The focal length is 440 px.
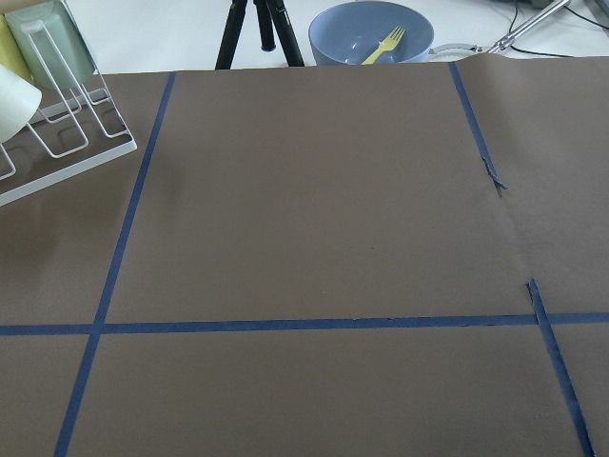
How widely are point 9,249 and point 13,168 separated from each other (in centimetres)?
11.6

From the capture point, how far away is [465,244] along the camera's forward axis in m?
0.443

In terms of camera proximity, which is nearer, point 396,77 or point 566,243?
point 566,243

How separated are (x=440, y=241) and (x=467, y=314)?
0.267 feet

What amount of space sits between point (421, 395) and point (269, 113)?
1.261 ft

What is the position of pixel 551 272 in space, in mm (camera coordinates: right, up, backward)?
(234, -40, -420)

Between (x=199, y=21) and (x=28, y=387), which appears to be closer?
(x=28, y=387)

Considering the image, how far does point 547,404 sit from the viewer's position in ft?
1.147

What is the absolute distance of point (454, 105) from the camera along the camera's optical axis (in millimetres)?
571

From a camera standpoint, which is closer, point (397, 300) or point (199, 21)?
point (397, 300)

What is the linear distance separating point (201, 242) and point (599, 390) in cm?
37.8

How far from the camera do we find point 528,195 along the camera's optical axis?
0.477m

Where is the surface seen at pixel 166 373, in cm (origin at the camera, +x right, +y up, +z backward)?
(-11.8, -12.1, -37.7)

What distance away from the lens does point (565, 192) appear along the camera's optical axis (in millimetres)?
478

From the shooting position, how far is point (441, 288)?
0.414 m

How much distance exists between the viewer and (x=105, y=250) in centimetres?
45.5

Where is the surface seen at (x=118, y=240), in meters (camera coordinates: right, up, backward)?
(-0.195, -0.010, -0.462)

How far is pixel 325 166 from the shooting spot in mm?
515

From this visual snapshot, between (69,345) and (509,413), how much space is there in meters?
0.376

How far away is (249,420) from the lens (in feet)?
1.154

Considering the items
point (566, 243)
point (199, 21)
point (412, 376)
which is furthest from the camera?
point (199, 21)

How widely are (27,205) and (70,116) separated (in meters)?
0.115

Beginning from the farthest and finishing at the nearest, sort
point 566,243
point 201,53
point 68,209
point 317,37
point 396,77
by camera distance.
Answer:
point 201,53, point 317,37, point 396,77, point 68,209, point 566,243
